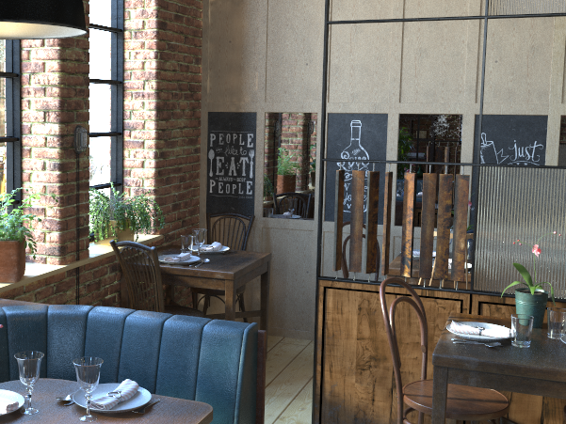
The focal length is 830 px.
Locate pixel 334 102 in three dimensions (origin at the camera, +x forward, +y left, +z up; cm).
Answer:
(589, -35, 77)

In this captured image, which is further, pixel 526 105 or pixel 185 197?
pixel 185 197

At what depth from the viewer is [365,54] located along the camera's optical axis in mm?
5801

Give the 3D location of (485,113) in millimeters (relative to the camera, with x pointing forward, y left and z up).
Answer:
(5626, -1293, 644)

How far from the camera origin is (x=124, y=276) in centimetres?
478

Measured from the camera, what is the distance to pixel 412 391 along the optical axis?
3.74 metres

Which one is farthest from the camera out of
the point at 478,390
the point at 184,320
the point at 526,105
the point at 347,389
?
the point at 526,105

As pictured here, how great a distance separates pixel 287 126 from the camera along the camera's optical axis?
6004mm

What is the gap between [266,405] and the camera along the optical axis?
15.5ft

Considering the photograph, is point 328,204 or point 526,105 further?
point 328,204

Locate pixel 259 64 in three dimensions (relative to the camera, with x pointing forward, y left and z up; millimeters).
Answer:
(6002, 175, 1065)

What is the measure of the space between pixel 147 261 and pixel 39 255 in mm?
822

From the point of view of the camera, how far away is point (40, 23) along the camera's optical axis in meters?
1.88

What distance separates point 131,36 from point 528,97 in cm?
258

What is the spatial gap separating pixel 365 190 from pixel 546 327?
2.23m

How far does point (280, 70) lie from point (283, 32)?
26 centimetres

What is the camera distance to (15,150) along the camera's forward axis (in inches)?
171

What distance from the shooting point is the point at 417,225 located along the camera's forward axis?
19.1 feet

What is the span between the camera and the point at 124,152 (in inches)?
217

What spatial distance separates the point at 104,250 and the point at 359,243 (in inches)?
62.7

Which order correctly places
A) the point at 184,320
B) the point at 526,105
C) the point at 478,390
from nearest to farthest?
the point at 184,320
the point at 478,390
the point at 526,105

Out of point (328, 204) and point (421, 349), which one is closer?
point (421, 349)

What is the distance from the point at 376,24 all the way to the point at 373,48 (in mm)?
158
